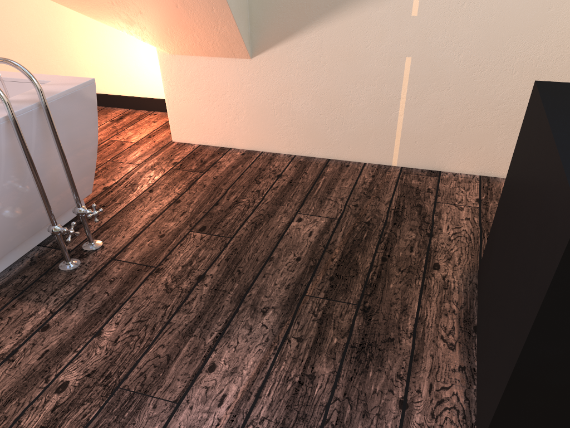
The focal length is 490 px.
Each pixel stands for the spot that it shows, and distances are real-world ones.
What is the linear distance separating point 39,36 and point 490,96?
324cm

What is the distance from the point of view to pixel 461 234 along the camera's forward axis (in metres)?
2.23

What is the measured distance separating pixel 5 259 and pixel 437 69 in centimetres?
217

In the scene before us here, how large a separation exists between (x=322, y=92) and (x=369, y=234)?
95 centimetres

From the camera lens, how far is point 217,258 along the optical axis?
2099 mm

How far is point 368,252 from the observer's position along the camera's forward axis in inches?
83.3

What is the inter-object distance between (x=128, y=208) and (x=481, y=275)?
5.50 feet

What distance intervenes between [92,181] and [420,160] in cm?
175

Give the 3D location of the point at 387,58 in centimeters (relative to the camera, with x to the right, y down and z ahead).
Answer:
(53, -89, 253)

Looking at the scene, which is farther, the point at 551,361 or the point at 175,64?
the point at 175,64

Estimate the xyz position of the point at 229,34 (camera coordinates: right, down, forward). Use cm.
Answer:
(-29, -105, 259)

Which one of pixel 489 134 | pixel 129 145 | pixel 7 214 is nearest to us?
pixel 7 214

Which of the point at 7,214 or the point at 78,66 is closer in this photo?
the point at 7,214

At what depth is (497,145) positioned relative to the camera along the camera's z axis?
2.60 meters

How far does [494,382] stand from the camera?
4.18 feet

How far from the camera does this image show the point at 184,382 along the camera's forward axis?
5.11 ft

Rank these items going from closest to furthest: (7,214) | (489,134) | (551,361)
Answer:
1. (551,361)
2. (7,214)
3. (489,134)

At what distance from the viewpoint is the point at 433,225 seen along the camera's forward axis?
2289mm

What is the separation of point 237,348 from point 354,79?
1638 millimetres

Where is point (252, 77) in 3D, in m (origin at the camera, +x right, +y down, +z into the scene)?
(-0.18, -0.89, 2.80)

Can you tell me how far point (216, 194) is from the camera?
259cm

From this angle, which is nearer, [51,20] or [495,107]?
[495,107]

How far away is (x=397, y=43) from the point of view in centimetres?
247
